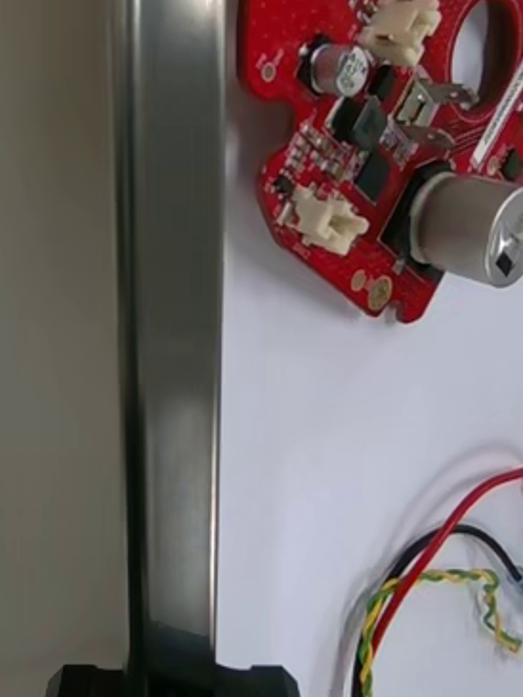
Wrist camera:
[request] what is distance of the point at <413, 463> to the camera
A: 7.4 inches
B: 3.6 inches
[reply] A: 7.4 inches
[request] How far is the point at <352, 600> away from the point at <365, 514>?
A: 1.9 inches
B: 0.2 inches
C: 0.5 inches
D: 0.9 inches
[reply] D: 0.9 inches
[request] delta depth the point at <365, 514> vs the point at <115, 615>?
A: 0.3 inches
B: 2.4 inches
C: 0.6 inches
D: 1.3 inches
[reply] D: 1.3 inches
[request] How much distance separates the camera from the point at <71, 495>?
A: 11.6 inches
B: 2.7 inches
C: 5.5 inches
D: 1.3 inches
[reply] C: 5.5 inches
